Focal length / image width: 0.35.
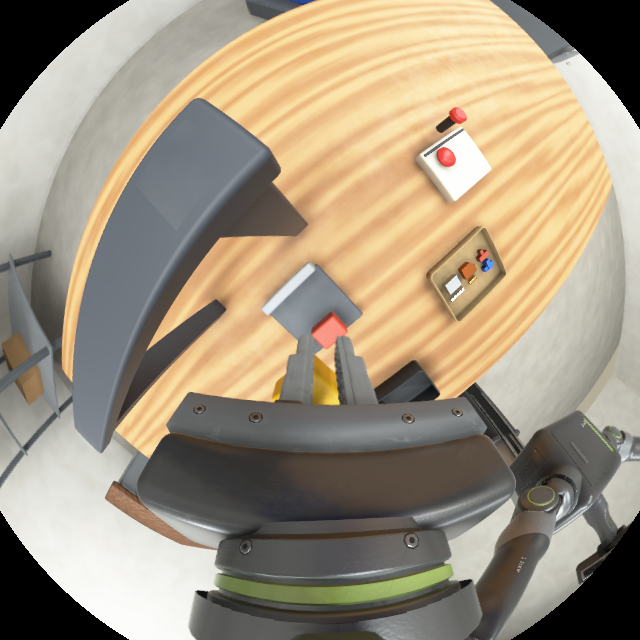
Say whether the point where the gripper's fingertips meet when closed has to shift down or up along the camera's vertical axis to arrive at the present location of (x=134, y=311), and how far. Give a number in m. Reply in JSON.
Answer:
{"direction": "up", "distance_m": 0.023}

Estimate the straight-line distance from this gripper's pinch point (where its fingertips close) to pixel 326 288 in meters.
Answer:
0.219

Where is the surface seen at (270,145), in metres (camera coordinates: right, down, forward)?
(-0.082, -0.290, 0.288)

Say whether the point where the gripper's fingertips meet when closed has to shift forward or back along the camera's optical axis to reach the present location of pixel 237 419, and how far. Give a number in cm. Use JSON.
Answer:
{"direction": "back", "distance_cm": 9.9}

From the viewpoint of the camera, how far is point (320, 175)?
31.0cm

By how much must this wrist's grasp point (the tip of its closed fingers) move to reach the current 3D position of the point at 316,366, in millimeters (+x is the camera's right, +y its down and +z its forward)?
(-6, 16, 11)

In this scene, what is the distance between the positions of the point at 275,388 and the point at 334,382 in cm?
5.2

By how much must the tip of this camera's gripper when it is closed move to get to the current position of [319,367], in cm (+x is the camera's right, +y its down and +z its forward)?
(-0.4, 1.8, 1.4)

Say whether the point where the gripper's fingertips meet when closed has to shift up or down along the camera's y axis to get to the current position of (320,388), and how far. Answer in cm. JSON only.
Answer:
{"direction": "down", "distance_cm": 3.3}

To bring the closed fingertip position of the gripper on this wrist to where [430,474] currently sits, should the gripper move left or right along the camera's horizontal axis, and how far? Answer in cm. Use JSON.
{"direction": "right", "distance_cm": 2.6}

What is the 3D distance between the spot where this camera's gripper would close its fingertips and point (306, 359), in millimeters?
39

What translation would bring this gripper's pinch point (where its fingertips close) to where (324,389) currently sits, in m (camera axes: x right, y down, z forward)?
(0.000, 0.034, 0.007)

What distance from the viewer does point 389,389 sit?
0.416 metres

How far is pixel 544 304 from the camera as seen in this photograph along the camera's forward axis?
387 millimetres

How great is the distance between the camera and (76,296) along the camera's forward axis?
371 millimetres

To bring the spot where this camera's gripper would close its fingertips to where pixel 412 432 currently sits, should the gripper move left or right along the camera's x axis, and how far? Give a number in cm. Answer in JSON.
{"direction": "right", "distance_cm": 2.6}

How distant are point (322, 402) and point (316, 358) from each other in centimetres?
3.7

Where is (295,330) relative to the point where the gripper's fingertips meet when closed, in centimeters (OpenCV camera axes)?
(-4.7, -0.1, 23.4)

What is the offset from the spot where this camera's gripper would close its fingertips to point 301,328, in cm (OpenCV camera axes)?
(-3.6, -0.5, 23.3)

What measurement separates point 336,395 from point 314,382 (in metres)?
0.022
